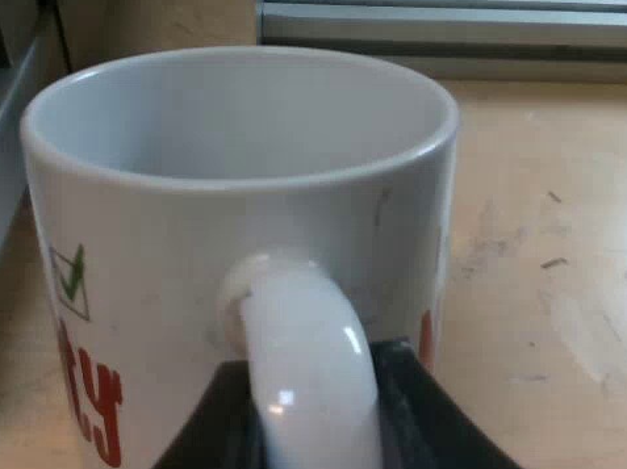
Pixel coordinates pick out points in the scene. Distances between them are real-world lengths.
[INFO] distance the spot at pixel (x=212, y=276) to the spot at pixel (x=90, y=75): 2.5 inches
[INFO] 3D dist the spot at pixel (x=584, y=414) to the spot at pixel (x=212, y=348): 6.0 inches
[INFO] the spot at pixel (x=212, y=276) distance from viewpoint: 4.8 inches
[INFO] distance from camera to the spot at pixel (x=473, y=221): 12.0 inches
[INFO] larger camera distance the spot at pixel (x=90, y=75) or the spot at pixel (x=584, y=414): the spot at pixel (x=584, y=414)
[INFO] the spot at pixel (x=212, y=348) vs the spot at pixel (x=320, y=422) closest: the spot at pixel (x=320, y=422)
